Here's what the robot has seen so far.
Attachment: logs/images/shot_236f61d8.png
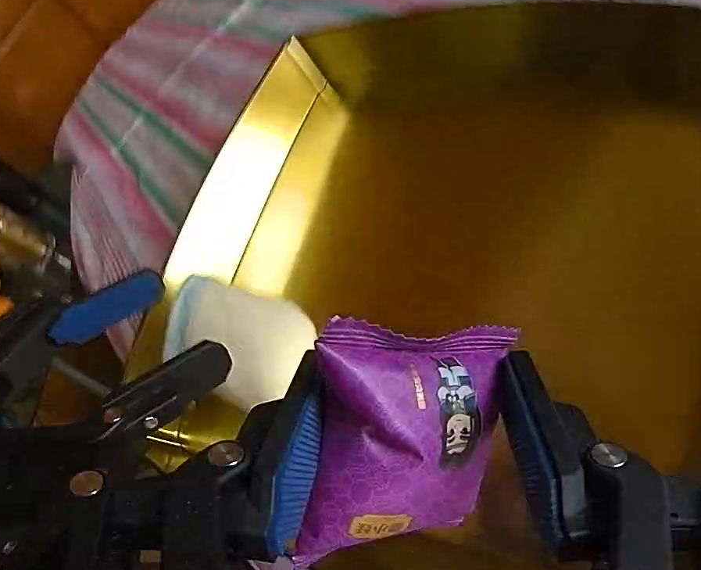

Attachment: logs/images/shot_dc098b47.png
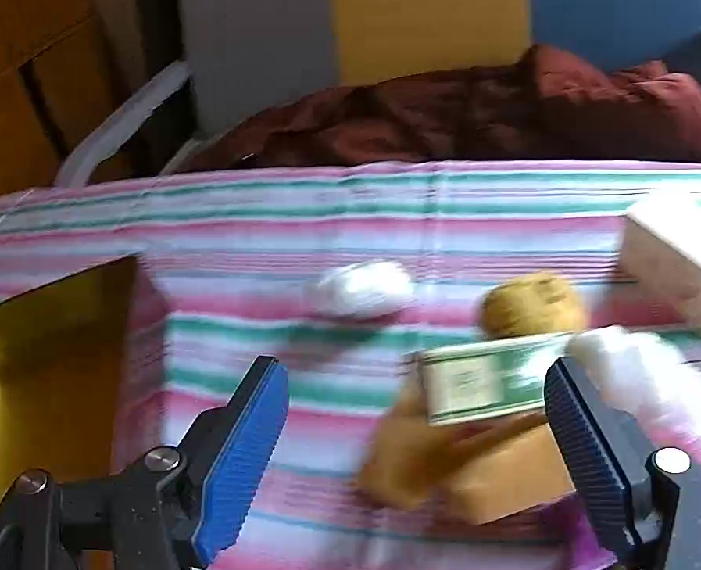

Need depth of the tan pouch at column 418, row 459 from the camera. Seen from the camera, the tan pouch at column 418, row 459 lies at a depth of 19.9 centimeters.
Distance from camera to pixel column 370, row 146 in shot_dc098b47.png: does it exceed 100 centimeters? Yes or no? no
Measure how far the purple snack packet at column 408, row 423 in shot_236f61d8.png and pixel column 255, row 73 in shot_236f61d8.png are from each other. The distance from the purple snack packet at column 408, row 423 in shot_236f61d8.png to pixel column 255, row 73 in shot_236f61d8.png is 30.9 centimeters.
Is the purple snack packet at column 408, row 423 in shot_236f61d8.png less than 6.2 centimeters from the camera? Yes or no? no
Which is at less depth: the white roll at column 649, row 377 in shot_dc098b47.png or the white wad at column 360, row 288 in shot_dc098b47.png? From the camera's viewpoint, the closer of the white roll at column 649, row 377 in shot_dc098b47.png and the white wad at column 360, row 288 in shot_dc098b47.png is the white roll.
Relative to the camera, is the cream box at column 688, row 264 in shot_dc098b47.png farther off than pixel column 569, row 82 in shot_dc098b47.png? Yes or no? no
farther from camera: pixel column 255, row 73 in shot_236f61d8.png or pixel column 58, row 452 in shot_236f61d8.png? Between pixel column 255, row 73 in shot_236f61d8.png and pixel column 58, row 452 in shot_236f61d8.png, the more distant from the lens is pixel column 255, row 73 in shot_236f61d8.png.
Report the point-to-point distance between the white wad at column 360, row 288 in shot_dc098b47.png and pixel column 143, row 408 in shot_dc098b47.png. The actual distance between the white wad at column 360, row 288 in shot_dc098b47.png and pixel column 143, row 408 in shot_dc098b47.png is close to 16.1 centimeters.
